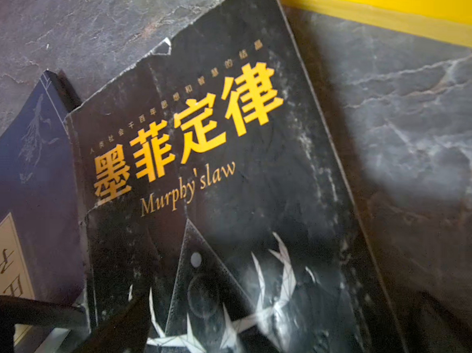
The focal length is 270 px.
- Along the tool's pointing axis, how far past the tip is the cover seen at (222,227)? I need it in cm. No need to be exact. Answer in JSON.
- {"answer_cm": 3}
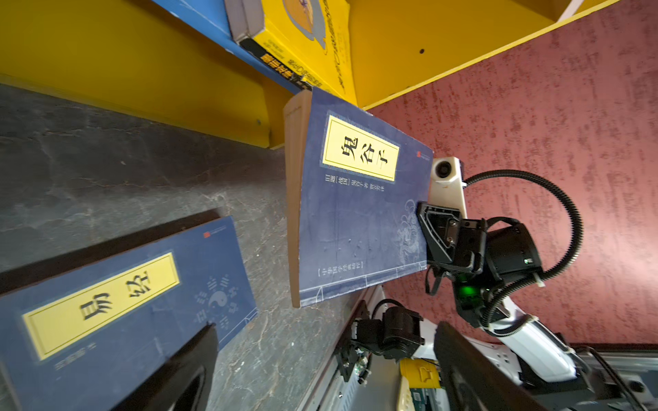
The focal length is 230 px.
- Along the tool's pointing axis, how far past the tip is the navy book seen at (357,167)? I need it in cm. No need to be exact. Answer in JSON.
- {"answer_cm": 11}
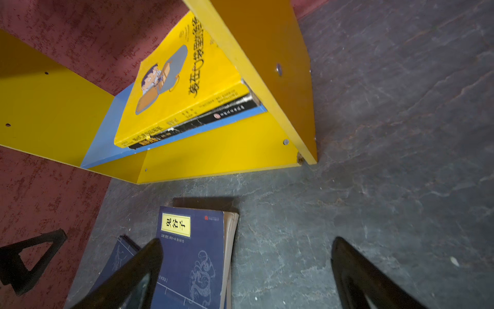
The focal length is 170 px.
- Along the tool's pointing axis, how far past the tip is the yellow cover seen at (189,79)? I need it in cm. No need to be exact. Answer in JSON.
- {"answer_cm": 12}
